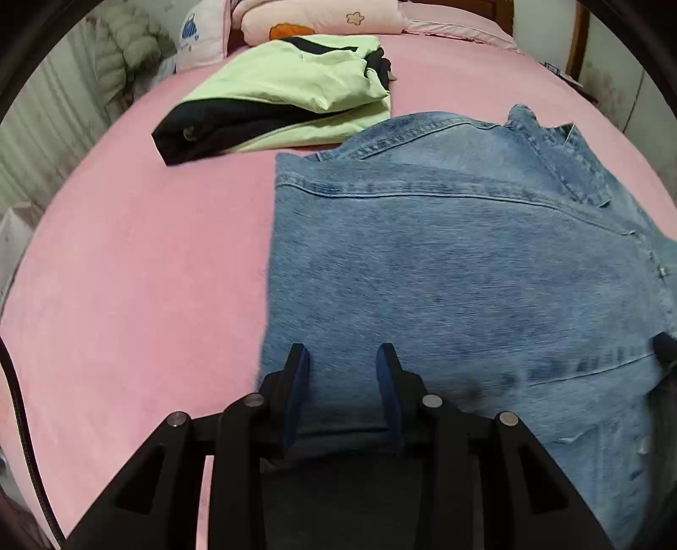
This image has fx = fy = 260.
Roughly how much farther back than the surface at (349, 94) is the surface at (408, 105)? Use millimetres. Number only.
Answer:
67
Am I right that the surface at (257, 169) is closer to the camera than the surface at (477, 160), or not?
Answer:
No
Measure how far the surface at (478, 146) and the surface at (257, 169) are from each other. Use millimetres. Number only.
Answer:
204
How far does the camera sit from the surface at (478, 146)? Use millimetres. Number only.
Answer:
189
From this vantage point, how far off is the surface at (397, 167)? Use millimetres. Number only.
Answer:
183
